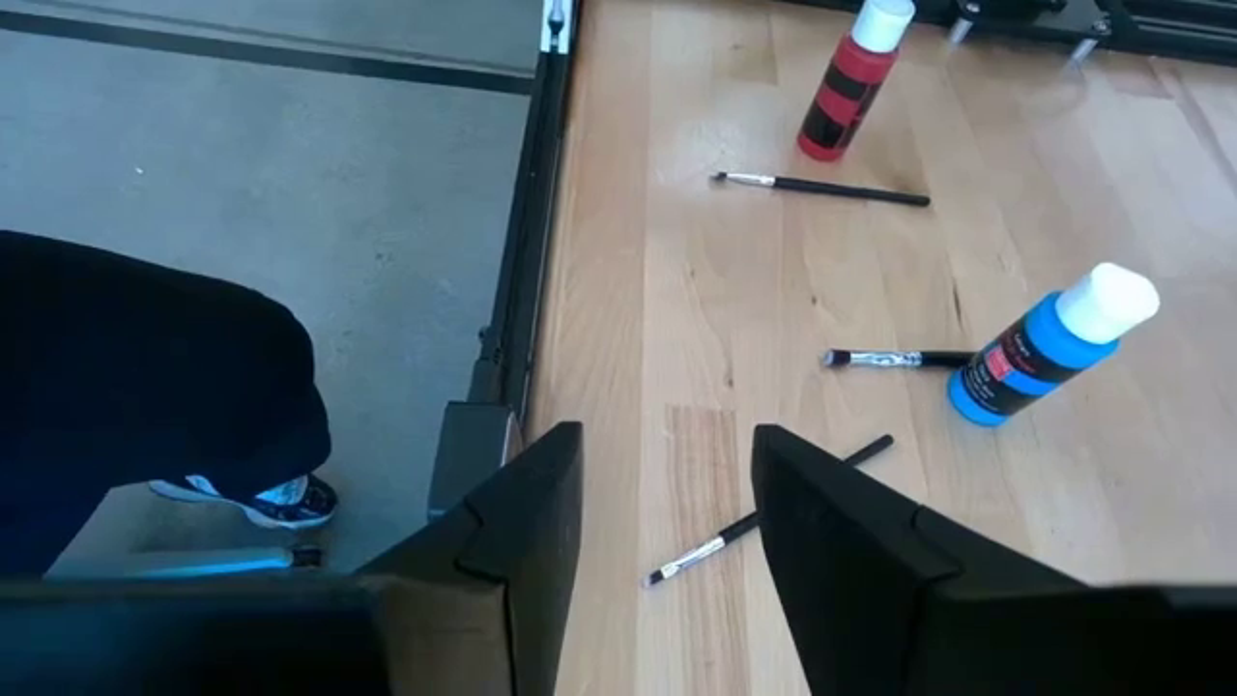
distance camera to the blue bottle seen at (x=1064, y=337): 26.3 cm
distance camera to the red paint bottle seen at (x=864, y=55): 34.7 cm
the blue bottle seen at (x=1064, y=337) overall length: 9.9 cm
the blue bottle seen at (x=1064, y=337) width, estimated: 3.3 cm
